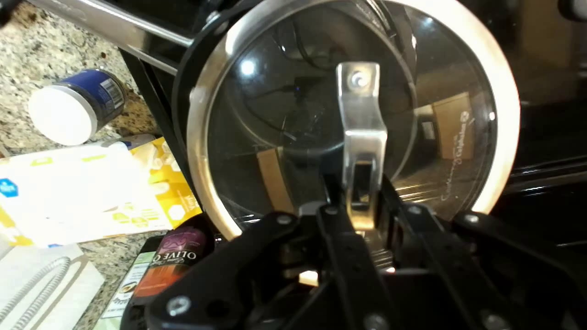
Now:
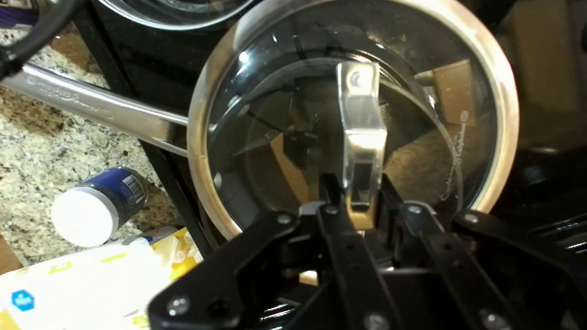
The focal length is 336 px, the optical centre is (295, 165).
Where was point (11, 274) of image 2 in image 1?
out of view
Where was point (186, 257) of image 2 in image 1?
[163, 164]
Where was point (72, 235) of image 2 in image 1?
[51, 132]
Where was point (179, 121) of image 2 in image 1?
[157, 32]
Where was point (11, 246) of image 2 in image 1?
out of view
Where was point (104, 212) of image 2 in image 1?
[82, 114]
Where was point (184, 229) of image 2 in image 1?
[162, 138]
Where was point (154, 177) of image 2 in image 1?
[133, 84]
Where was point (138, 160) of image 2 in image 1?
[116, 64]
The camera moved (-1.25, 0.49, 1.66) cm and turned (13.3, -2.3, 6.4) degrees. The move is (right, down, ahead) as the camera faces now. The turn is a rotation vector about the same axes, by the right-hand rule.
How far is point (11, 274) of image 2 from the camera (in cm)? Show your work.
Match in image 1: out of view, so can't triangulate
Estimated depth: about 42.7 cm
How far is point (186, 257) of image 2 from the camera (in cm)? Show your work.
Match in image 1: (163, 164)
Lens distortion: small
Corrected for the turn = (163, 164) rotated by (-13.3, 2.3, -6.4) degrees = (180, 257)
Disparity in x = 180 - 186 = -6 px, too small to triangulate
Estimated depth: about 39.9 cm
